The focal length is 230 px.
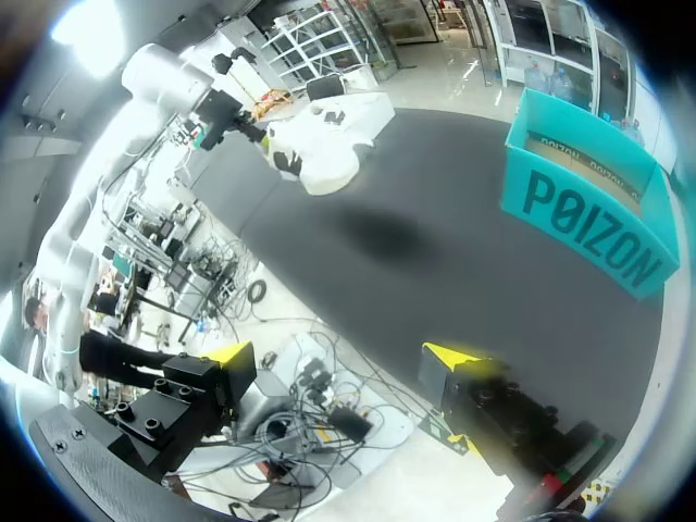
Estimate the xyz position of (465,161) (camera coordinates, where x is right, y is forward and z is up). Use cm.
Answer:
(29.9, 44.7, 24.3)

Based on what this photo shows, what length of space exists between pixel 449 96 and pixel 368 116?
87.61 inches

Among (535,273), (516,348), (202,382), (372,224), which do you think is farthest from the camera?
(372,224)

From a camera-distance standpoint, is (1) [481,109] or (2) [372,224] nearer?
(2) [372,224]

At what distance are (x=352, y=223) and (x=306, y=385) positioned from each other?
2.894 feet

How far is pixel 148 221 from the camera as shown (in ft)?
9.94

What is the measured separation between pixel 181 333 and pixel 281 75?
5106 mm

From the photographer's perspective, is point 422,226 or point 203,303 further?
point 203,303

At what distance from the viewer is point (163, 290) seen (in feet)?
9.02

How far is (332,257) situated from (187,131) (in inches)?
66.41

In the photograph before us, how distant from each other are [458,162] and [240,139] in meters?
1.49

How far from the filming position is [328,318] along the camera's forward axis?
439 mm

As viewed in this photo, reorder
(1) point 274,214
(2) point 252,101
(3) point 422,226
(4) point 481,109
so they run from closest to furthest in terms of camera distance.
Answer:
(3) point 422,226 < (1) point 274,214 < (4) point 481,109 < (2) point 252,101

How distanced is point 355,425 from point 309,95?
2.03m

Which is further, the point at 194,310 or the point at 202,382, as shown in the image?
the point at 194,310

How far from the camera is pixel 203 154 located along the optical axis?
1.89m

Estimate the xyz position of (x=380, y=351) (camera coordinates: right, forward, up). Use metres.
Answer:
(0.068, 0.366, -0.149)

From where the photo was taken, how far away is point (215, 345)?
1670 mm

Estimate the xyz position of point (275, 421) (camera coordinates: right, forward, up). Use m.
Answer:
(-0.320, 0.916, -0.785)

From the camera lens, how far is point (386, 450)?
75.4cm

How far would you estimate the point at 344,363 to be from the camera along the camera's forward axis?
1.07m

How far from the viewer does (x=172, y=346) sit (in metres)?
2.02

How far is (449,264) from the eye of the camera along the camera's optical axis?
0.37 m
